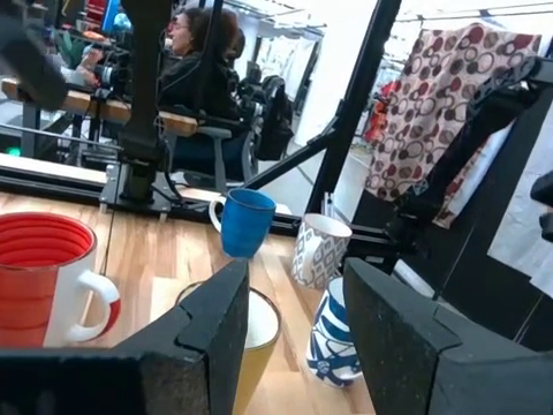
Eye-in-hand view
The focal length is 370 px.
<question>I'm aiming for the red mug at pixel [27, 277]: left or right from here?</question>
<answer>Left</answer>
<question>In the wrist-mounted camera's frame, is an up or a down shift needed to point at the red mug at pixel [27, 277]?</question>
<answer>Down</answer>
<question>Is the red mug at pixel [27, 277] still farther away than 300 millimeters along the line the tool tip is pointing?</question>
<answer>Nope</answer>
